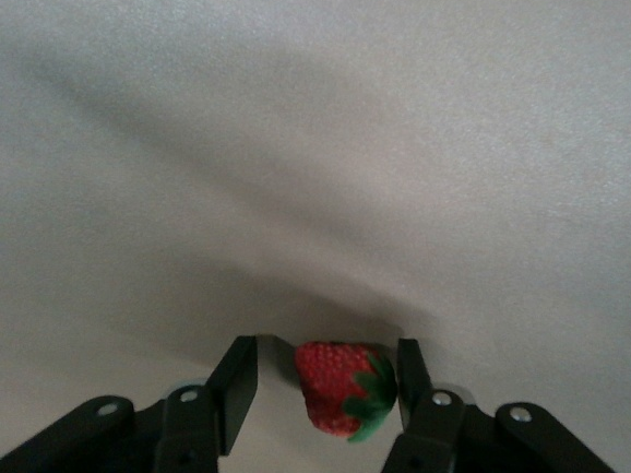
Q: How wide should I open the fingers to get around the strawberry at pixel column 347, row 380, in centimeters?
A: My estimate is 3.1 cm.
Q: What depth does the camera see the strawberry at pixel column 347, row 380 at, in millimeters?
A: I'd estimate 137 mm.
